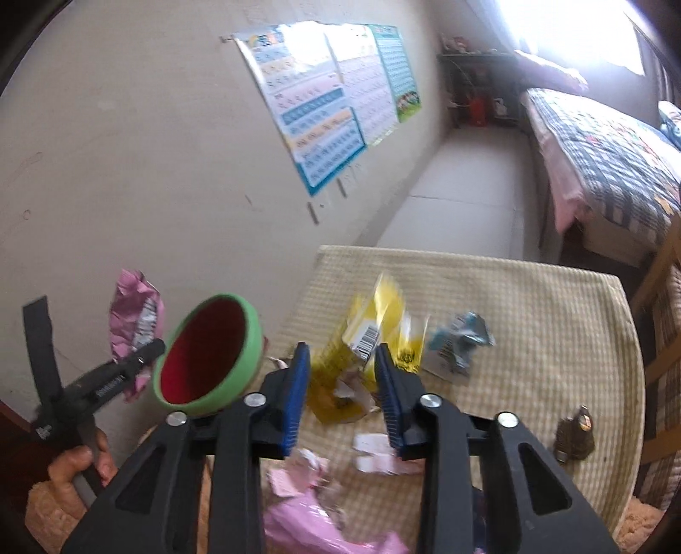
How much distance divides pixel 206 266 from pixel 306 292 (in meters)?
0.307

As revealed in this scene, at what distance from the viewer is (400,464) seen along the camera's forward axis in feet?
0.732

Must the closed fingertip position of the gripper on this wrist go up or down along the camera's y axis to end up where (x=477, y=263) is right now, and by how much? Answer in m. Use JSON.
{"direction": "up", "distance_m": 0.074}

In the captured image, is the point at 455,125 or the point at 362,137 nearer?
the point at 362,137

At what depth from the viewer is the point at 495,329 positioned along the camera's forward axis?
0.291m

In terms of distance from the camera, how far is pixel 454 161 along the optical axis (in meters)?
1.475

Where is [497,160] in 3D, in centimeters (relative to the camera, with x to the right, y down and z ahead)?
(103.8, -84.5, 136.3)

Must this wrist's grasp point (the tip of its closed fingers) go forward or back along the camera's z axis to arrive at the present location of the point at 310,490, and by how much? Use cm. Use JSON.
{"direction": "forward", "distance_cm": 7.6}

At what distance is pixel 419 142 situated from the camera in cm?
137.9

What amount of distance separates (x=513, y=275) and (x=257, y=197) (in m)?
0.617

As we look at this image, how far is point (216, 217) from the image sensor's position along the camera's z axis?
1.863 ft

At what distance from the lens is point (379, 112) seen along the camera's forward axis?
3.256 feet

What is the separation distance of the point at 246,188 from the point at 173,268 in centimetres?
27.4

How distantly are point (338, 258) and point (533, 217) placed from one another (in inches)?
42.06

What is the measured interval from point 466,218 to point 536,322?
0.963 meters

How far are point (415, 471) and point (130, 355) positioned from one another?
0.981 feet

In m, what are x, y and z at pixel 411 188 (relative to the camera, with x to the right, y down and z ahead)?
(0.403, -0.567, 1.387)

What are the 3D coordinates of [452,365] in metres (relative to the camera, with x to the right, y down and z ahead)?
(0.126, 0.088, 0.267)

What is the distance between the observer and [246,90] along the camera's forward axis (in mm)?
509

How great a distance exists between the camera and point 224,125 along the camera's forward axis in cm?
50.3

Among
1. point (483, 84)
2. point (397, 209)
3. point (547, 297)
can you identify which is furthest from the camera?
point (483, 84)

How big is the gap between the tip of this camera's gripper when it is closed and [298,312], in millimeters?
295

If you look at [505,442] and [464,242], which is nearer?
[505,442]

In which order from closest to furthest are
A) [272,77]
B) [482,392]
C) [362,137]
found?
1. [482,392]
2. [272,77]
3. [362,137]

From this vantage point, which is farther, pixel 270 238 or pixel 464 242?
pixel 464 242

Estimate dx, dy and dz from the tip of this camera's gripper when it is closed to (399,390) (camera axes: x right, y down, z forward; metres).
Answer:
(0.019, 0.000, -0.043)

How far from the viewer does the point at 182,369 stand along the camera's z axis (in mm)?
459
